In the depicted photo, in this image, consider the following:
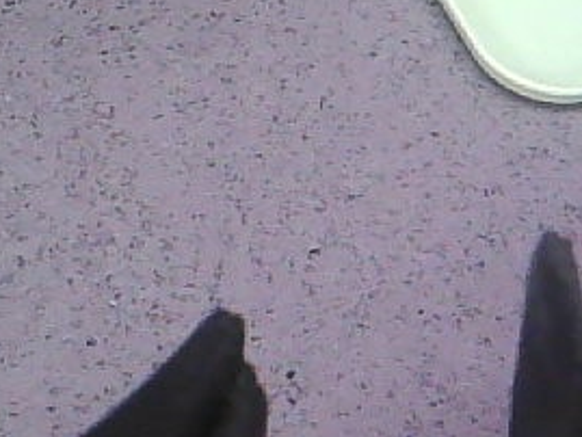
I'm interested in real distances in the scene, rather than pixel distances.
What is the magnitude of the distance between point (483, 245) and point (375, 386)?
0.060m

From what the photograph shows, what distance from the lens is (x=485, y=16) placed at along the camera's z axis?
1.264 ft

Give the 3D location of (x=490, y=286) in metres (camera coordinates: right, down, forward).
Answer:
(0.064, 0.022, 0.338)

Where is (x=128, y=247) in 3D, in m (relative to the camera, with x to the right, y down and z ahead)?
(-0.051, 0.009, 0.347)

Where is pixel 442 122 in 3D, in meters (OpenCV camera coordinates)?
(0.053, -0.034, 0.368)

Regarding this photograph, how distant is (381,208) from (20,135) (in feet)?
0.404

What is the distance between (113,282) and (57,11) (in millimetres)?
111

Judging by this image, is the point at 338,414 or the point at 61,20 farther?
the point at 61,20

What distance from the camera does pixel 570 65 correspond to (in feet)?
1.228

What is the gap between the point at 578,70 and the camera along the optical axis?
0.373m

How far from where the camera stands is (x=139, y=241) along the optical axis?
1.141ft

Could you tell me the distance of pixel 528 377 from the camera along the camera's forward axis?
0.415ft

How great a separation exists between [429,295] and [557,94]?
8.7 centimetres

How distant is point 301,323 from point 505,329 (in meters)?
0.064

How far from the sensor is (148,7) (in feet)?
1.290

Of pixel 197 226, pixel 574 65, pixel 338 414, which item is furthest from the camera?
pixel 574 65

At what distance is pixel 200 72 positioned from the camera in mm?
379

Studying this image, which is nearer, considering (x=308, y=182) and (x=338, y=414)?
(x=338, y=414)

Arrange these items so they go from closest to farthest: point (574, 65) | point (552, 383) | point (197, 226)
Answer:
point (552, 383)
point (197, 226)
point (574, 65)

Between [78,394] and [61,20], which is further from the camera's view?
[61,20]

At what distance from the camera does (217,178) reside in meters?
0.358

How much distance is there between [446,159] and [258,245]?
2.81 inches

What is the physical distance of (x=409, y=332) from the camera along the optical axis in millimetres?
332
